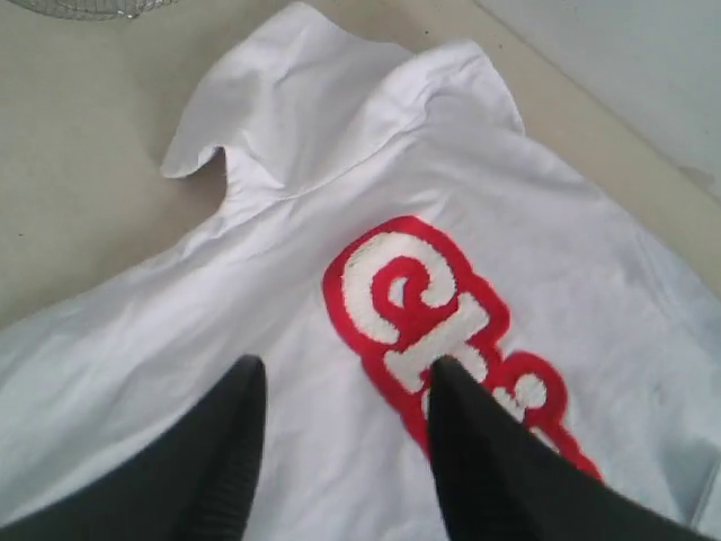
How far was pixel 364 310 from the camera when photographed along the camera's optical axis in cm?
31.4

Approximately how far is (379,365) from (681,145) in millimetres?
251

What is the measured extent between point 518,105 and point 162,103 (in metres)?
0.248

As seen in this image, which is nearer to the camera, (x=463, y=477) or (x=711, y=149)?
(x=463, y=477)

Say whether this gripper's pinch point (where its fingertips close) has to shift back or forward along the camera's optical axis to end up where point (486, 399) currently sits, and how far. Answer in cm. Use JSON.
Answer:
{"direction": "back", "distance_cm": 2.2}

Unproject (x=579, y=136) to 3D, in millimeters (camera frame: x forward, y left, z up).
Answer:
(389, -154, 77)

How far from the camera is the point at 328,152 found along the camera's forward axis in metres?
0.353

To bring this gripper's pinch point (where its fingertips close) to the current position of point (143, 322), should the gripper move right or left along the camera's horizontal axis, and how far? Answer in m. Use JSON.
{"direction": "left", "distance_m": 0.113}

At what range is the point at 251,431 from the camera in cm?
9.8

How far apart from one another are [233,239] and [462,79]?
0.619 ft

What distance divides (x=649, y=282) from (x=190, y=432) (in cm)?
29.7

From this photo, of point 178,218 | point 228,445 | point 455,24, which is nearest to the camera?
point 228,445

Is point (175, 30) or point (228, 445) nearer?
point (228, 445)

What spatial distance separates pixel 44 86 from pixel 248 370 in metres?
0.358

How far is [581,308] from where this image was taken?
0.318m

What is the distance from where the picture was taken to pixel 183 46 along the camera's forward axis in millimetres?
401

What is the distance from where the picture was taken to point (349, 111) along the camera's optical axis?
0.366m

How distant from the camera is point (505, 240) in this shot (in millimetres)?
334

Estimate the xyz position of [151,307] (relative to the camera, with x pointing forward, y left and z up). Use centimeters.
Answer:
(29.8, 11.0, -3.2)

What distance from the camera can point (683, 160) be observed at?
1.234ft

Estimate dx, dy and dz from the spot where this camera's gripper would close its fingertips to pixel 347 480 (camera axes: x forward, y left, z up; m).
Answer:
(0.158, 0.005, -0.085)

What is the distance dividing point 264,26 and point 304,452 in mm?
285

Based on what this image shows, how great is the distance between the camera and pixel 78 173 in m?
0.350

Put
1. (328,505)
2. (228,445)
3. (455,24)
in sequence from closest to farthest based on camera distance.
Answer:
(228,445) → (328,505) → (455,24)

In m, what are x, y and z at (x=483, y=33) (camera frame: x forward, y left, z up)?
(0.426, -0.096, 0.163)

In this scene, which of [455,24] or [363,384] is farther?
[455,24]

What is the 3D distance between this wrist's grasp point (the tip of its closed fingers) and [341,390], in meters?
0.182
